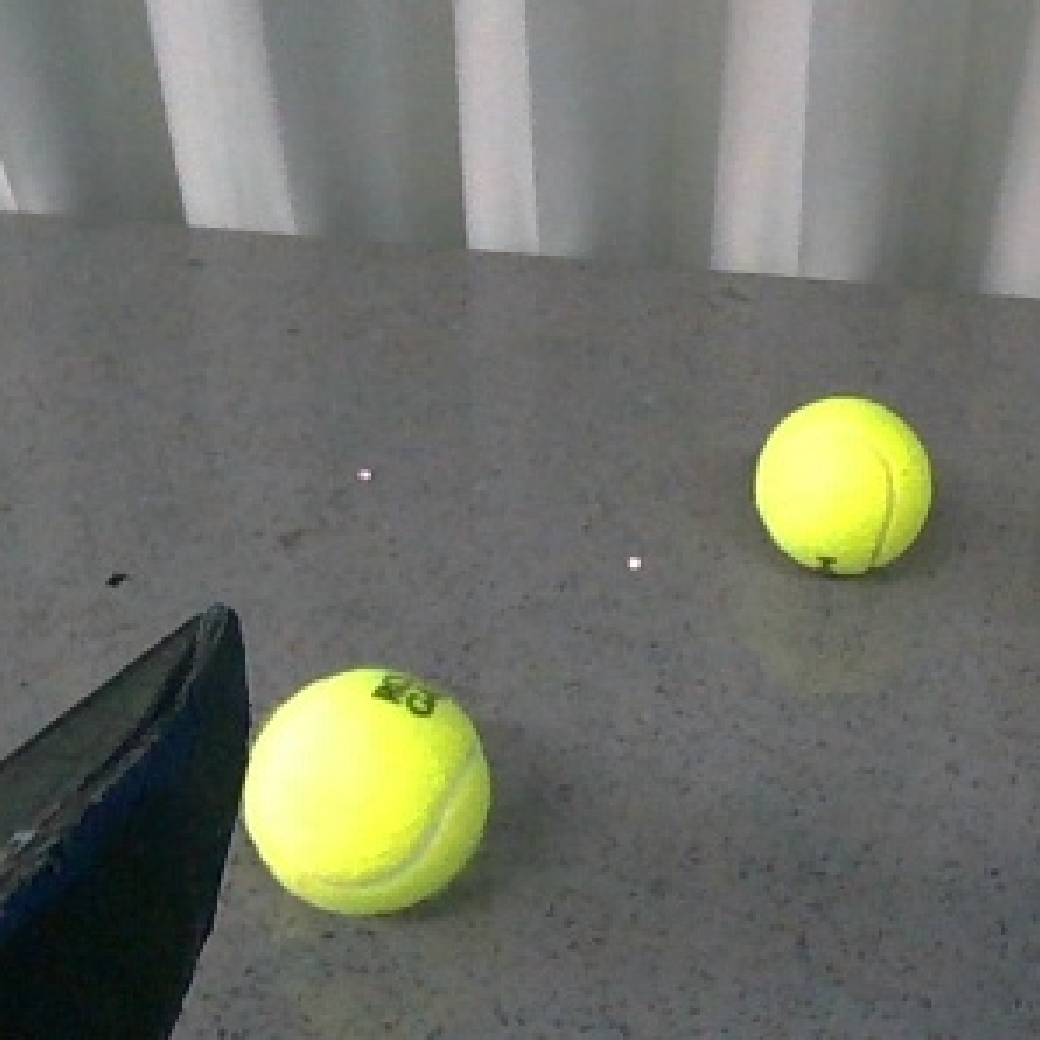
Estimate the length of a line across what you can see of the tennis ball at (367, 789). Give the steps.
Physical size: about 6.6 cm
Opposite edges: (367, 667), (367, 915)
Apparent size = 915 - 667 = 248 px
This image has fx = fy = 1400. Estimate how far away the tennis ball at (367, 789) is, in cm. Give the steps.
Distance from the camera = focal length * physical size / apparent size = 1400 * 6.6 / 248 = 37.3 cm
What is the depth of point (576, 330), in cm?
69.1
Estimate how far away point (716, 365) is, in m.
0.668
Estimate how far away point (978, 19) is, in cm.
68.2
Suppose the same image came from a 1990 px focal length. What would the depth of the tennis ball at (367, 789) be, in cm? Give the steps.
Distance from the camera = focal length * physical size / apparent size = 1990 * 6.6 / 248 = 53.0 cm
